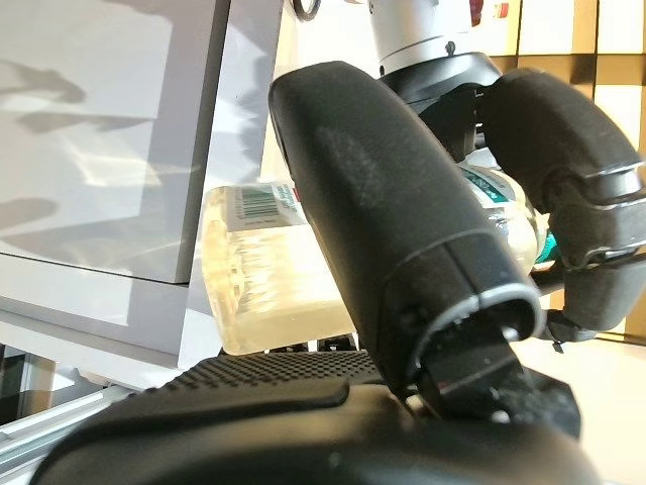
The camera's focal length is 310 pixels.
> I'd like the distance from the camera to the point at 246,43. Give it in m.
0.181 meters.
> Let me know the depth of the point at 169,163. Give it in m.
0.201 meters.
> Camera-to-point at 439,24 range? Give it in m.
0.145 meters.
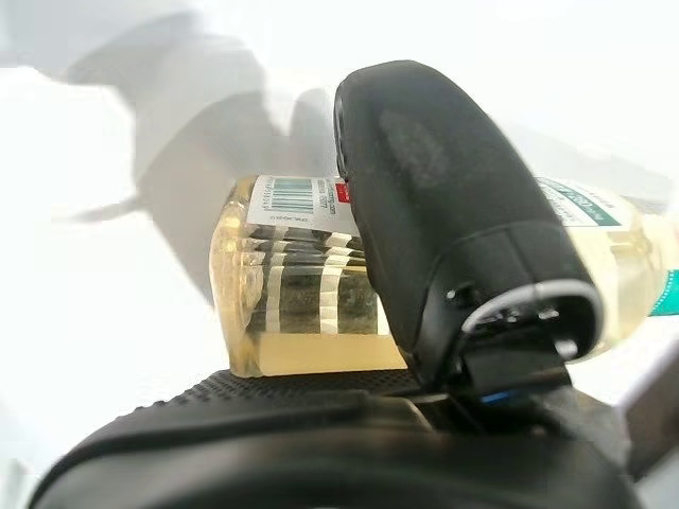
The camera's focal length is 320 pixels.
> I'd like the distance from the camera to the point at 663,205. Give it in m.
0.133 meters.
